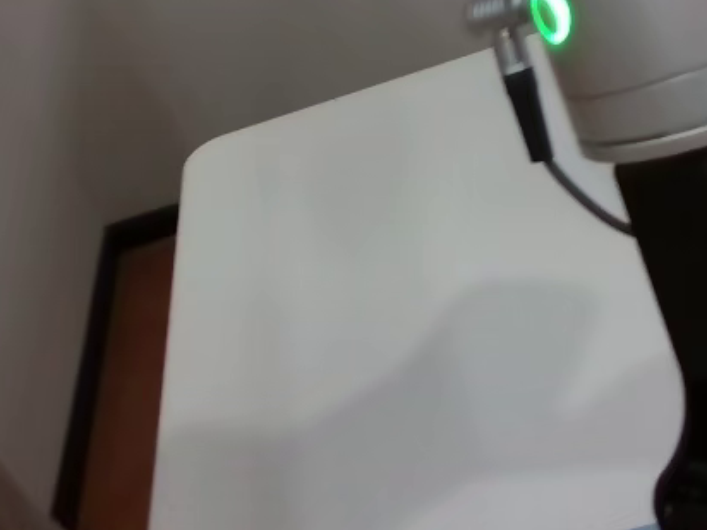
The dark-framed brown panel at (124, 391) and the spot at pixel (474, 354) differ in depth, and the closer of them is the spot at pixel (474, 354).
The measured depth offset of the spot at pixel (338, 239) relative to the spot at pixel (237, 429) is 0.086 m.
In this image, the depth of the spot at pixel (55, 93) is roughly 1.373 m.
